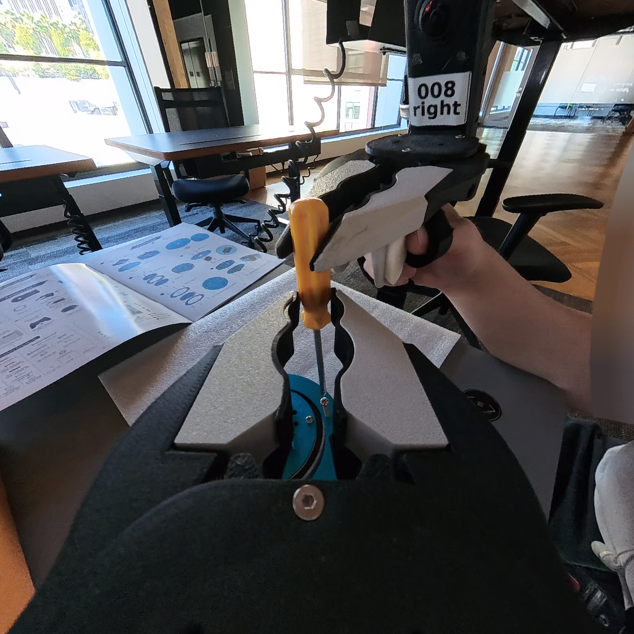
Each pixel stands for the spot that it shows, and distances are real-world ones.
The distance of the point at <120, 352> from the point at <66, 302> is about 0.11 metres.
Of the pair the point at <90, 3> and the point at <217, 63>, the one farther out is the point at <217, 63>.
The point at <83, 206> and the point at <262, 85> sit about 2.79 metres from each other.
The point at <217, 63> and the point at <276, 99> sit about 1.00 metres from each other.
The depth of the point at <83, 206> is 2.50 metres.
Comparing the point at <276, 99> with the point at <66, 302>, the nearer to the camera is the point at <66, 302>.
